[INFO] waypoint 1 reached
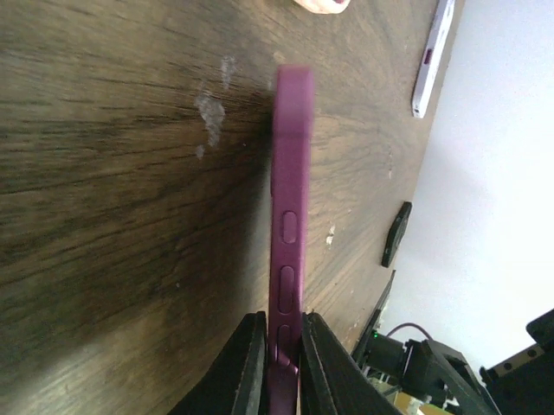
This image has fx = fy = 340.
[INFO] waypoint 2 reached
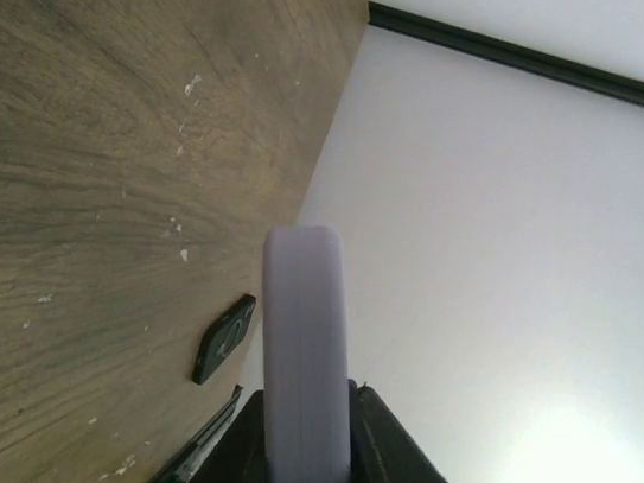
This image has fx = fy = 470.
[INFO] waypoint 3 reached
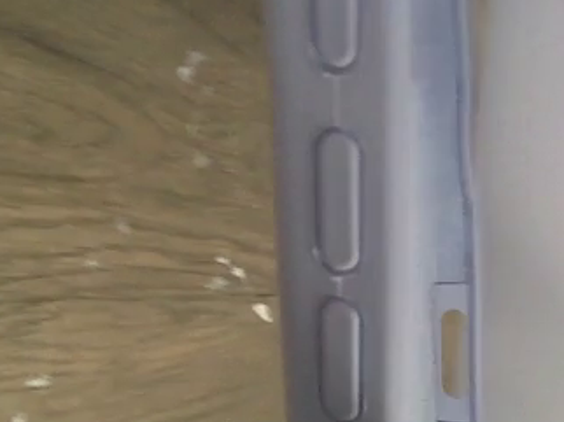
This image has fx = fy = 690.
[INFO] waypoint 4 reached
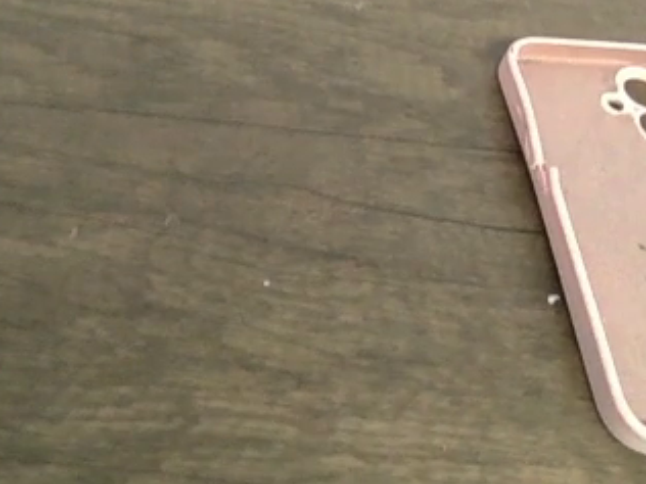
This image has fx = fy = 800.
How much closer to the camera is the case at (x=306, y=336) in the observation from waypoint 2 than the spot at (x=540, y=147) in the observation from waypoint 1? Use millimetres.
635 mm
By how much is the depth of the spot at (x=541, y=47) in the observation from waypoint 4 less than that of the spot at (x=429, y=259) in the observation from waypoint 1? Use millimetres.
545 mm
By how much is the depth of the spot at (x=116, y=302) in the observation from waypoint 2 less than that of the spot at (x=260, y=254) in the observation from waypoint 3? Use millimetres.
89 mm
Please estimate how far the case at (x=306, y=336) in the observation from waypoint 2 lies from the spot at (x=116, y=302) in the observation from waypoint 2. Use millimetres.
284 mm
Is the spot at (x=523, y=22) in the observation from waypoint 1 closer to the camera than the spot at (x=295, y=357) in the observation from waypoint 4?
no
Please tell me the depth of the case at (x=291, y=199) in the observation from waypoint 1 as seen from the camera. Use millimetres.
76 mm
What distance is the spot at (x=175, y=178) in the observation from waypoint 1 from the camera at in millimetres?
90 mm
